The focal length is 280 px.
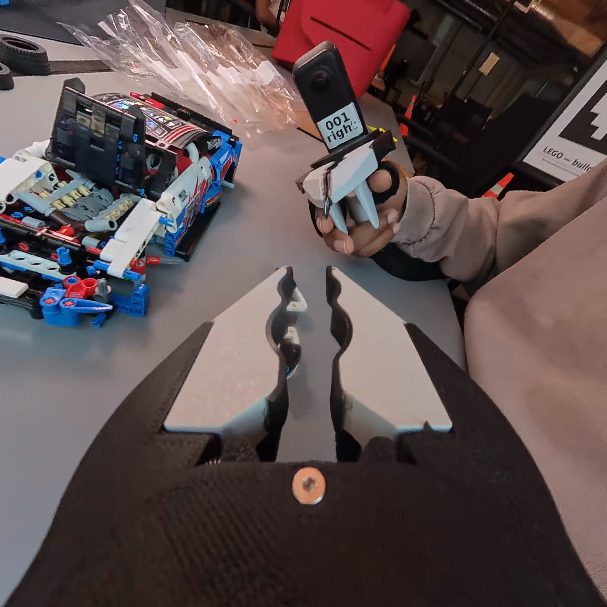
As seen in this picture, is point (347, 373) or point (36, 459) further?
point (36, 459)

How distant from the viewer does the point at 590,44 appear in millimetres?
4132

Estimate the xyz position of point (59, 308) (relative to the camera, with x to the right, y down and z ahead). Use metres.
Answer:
(-0.129, 0.002, 0.151)

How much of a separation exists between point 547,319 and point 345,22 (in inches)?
36.60

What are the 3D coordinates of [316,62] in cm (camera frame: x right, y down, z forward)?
(1.1, -20.9, 23.5)

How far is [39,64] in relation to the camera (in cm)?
32.4

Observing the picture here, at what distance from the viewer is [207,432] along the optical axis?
0.06 metres

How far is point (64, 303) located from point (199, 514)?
15.4 centimetres

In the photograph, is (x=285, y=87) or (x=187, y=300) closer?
(x=187, y=300)

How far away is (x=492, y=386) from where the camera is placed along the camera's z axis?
25.0cm

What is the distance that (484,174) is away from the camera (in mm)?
996

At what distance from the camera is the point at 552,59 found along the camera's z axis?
14.164 feet

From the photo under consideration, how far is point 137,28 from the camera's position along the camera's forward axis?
43.1cm

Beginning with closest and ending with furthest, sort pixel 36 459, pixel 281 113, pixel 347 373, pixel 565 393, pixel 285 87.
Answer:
pixel 347 373 < pixel 36 459 < pixel 565 393 < pixel 281 113 < pixel 285 87

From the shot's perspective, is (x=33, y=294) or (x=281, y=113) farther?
(x=281, y=113)

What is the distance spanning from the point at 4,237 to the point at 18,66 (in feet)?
1.06

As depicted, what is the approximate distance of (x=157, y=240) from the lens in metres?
0.23

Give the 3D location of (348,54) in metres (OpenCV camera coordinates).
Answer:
(0.130, -0.715, 0.772)

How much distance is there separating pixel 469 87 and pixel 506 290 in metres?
6.38

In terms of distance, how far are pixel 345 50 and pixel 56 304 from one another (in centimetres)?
98.2

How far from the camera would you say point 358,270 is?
0.33 metres

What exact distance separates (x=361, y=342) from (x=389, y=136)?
0.664 ft

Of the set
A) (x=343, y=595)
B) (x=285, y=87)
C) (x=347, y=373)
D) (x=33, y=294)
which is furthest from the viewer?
(x=285, y=87)
